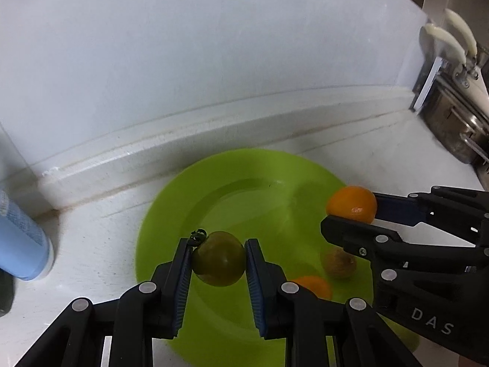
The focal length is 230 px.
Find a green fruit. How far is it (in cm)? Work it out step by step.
Location: (219, 259)
Edge pixels: (202, 280), (239, 241)
Apparent size = sqrt((239 - 202)^2 + (280 - 241)^2) = 54 px
Real size ≈ 2.5 cm
Depth = focal length * real size / apparent size = 230 * 2.5 / 54 = 10.6 cm
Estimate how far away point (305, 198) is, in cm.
21.7
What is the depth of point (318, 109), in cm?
26.6
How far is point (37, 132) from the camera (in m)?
0.152
